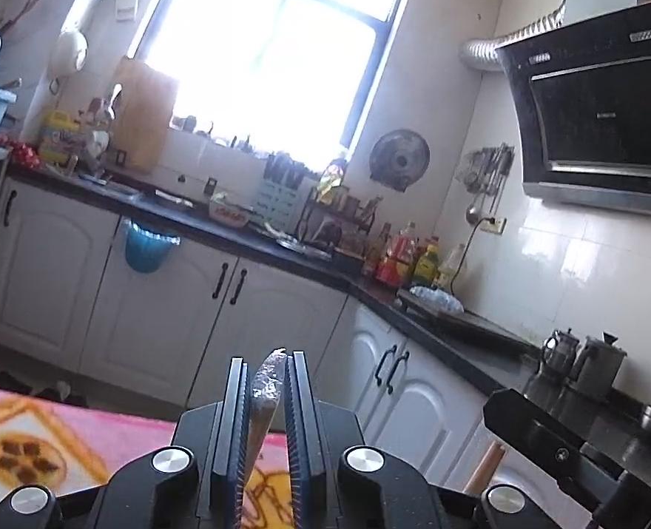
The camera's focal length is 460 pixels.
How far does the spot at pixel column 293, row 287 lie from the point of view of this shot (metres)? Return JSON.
{"estimate_m": 1.54}
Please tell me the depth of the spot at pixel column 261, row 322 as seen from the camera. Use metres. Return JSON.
{"estimate_m": 1.53}
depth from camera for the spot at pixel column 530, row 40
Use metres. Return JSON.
{"estimate_m": 1.31}
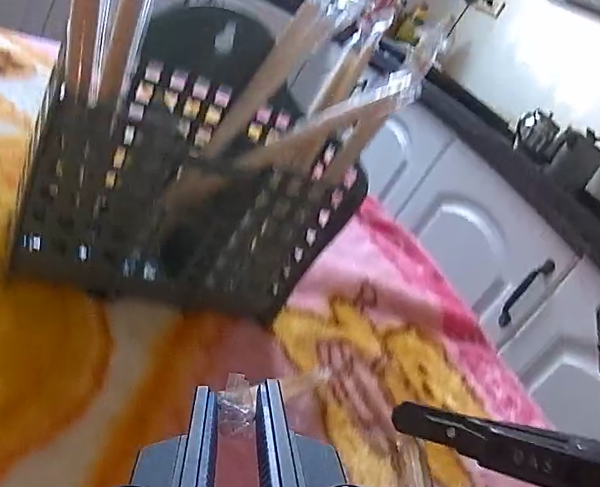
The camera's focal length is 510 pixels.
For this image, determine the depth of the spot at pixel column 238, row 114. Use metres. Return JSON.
{"estimate_m": 0.28}
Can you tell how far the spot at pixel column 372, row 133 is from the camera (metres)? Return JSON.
{"estimate_m": 0.28}
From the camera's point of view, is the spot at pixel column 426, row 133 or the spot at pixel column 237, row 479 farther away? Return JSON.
{"estimate": "spot at pixel column 426, row 133"}
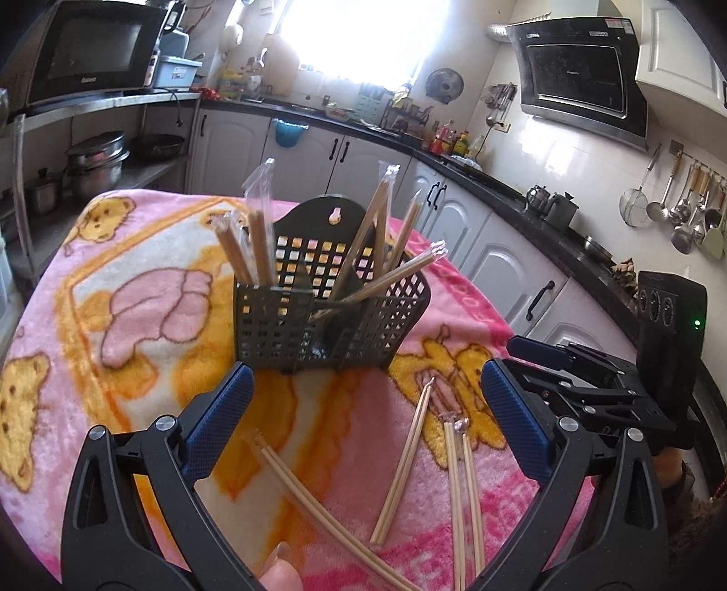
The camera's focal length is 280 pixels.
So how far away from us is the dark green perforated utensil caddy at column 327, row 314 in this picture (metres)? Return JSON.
{"estimate_m": 0.24}
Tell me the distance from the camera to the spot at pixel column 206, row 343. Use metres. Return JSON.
{"estimate_m": 0.26}
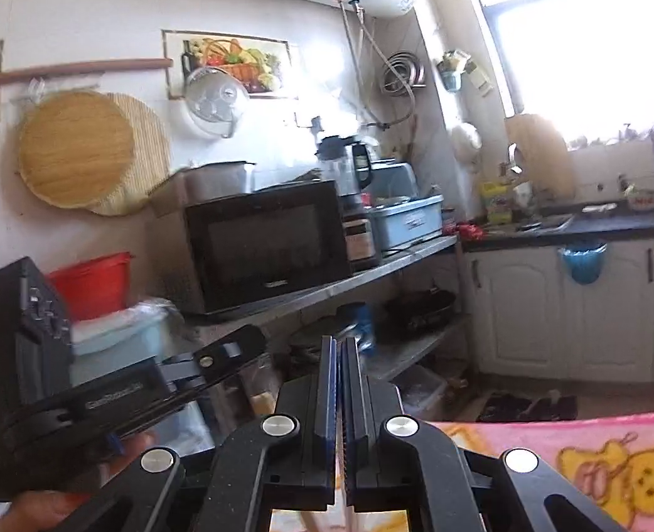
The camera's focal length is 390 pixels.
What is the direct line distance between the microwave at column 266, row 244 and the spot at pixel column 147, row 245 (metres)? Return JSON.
{"estimate_m": 0.44}
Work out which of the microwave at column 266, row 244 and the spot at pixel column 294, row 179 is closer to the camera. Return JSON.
{"estimate": "microwave at column 266, row 244"}
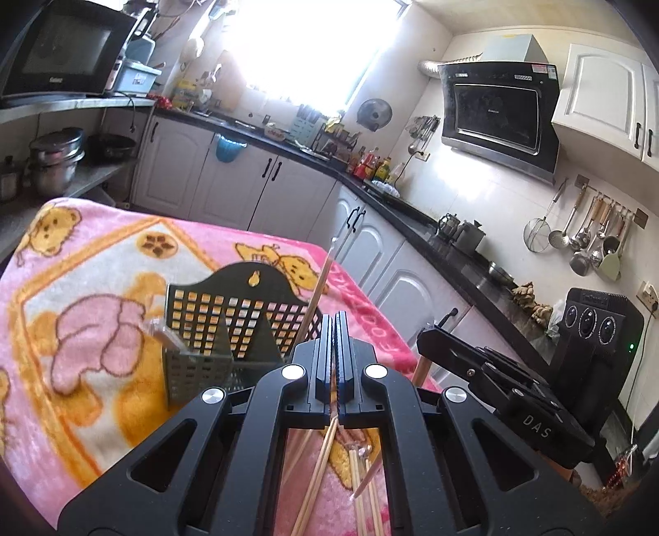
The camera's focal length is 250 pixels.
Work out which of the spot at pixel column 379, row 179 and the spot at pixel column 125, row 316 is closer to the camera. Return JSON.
{"estimate": "spot at pixel column 125, row 316"}
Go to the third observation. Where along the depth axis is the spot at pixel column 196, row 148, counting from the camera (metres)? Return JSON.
{"estimate_m": 1.20}
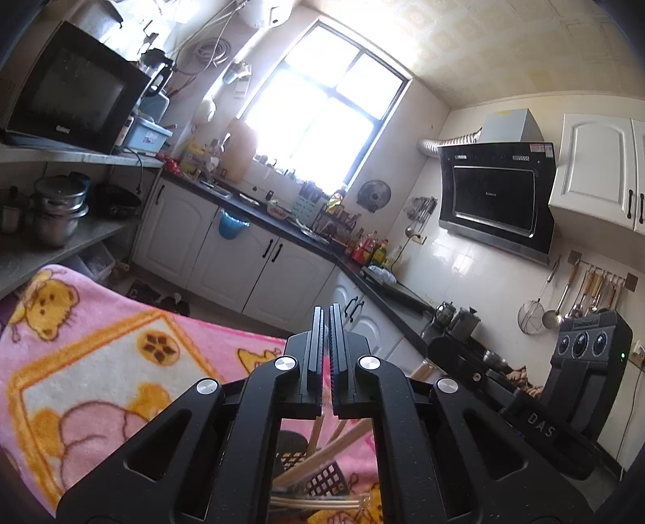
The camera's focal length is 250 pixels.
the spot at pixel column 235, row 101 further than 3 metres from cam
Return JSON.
{"estimate": false}
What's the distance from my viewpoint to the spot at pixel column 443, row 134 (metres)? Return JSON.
{"estimate_m": 2.08}
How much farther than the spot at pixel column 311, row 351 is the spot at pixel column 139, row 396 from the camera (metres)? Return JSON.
{"estimate_m": 0.17}
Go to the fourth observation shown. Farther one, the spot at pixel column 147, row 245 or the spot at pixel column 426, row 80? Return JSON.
{"estimate": "spot at pixel column 426, row 80"}
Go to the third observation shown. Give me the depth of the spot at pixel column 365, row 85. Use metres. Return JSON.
{"estimate_m": 1.61}
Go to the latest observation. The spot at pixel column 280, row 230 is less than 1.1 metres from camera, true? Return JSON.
{"estimate": false}
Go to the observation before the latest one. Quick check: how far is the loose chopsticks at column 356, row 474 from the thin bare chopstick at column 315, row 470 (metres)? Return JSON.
{"estimate_m": 0.05}
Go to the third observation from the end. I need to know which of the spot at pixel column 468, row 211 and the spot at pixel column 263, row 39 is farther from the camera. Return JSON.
{"estimate": "spot at pixel column 468, row 211"}
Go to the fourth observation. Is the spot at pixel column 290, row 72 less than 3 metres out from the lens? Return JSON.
{"estimate": true}
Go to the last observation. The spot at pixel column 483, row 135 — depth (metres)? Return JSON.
{"estimate_m": 1.15}
